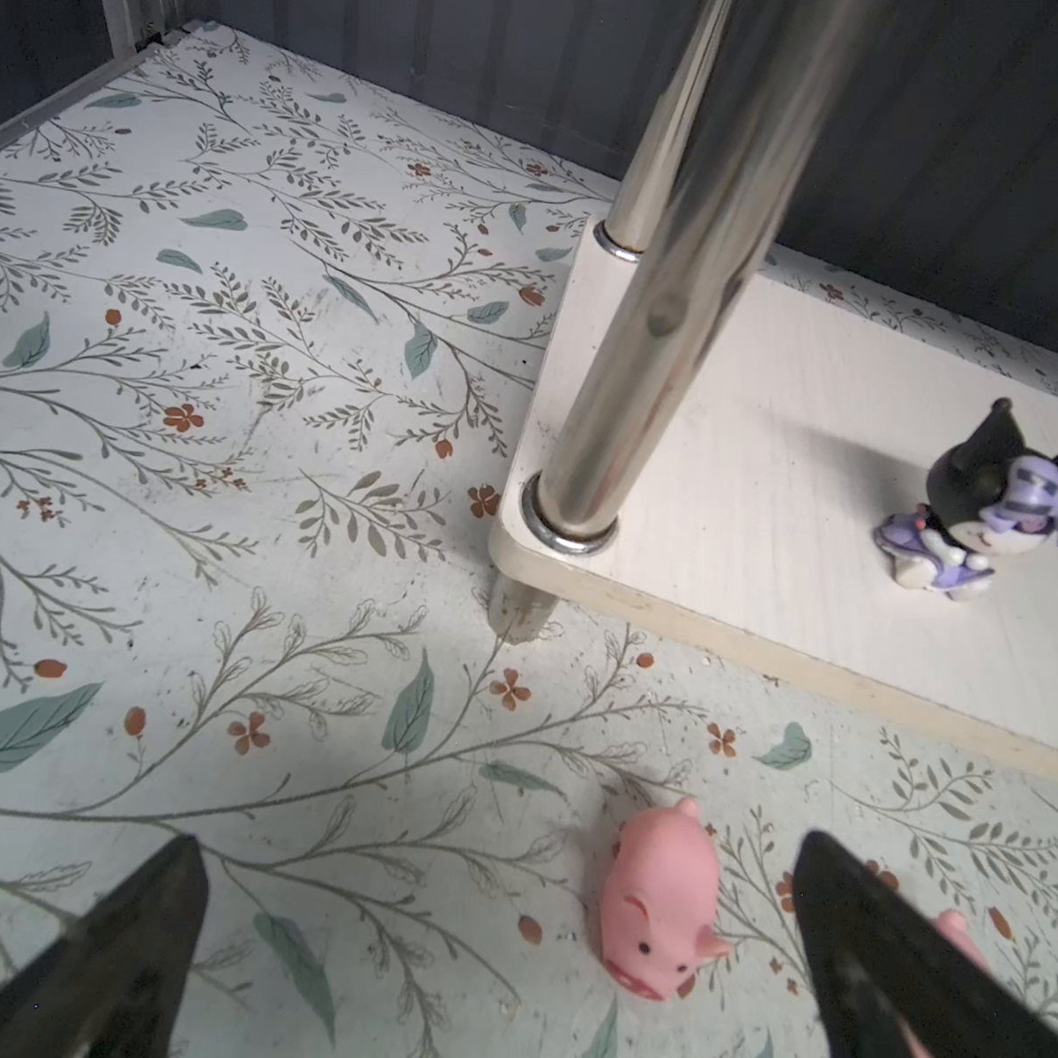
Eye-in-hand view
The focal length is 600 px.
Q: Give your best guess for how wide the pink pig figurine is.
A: 3.4 cm
